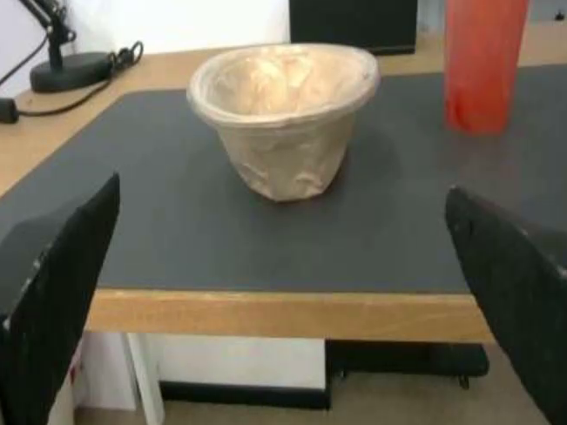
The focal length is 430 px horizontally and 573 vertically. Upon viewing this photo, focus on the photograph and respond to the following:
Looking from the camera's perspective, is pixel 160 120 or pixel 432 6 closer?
pixel 160 120

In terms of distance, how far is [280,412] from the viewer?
1.15 meters

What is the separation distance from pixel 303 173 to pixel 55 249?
22.7cm

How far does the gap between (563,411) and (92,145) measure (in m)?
0.46

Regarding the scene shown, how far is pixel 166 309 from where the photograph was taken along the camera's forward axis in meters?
0.26

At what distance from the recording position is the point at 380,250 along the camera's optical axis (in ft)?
0.90

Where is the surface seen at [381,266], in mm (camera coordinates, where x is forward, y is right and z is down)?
(260, 58, 24)

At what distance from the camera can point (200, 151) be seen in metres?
0.42

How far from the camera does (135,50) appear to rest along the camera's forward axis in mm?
843

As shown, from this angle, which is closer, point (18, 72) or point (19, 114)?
point (19, 114)

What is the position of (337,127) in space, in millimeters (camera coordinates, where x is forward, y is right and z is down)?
(288, 36, -43)

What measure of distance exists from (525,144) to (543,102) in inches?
4.15

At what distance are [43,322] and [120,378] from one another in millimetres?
1187

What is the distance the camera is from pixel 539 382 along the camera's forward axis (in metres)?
0.10

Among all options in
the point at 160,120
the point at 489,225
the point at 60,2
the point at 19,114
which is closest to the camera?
the point at 489,225

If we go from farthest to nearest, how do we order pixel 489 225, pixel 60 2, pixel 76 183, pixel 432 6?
1. pixel 432 6
2. pixel 60 2
3. pixel 76 183
4. pixel 489 225

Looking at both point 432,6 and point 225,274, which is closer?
point 225,274

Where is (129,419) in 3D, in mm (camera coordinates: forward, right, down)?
(1144, -428, 430)

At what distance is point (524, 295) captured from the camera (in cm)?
9.8

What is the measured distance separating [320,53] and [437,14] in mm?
2666

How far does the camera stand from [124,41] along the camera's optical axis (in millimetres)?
866

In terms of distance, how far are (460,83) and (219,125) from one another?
0.24 m

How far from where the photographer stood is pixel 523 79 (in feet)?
1.71
